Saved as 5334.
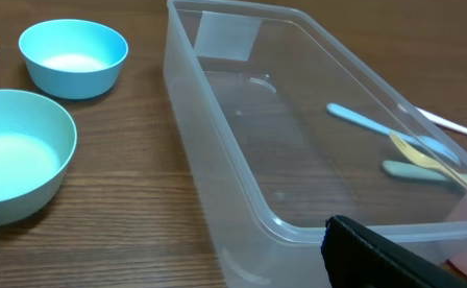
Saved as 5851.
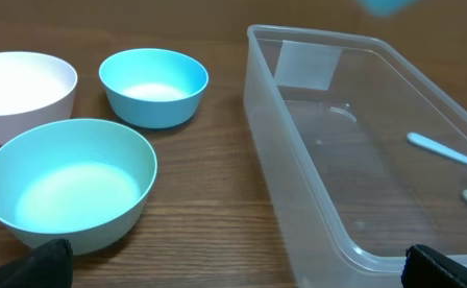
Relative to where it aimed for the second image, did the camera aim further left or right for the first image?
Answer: right
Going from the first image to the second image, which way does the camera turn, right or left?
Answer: left
